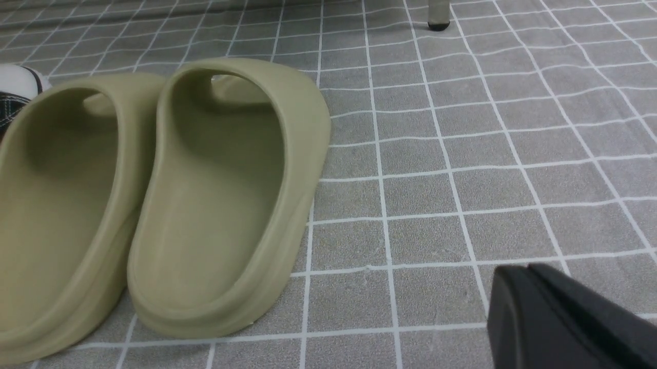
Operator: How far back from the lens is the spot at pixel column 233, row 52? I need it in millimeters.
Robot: 508 mm
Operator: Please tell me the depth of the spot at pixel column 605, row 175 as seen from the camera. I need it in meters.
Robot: 0.308 m
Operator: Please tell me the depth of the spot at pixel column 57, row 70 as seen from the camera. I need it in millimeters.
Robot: 539 mm
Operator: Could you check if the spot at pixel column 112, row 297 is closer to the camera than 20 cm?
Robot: no
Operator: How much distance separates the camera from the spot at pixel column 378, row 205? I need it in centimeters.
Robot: 31.6 cm
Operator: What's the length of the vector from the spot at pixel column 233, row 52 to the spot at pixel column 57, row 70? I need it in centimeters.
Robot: 21.2 cm
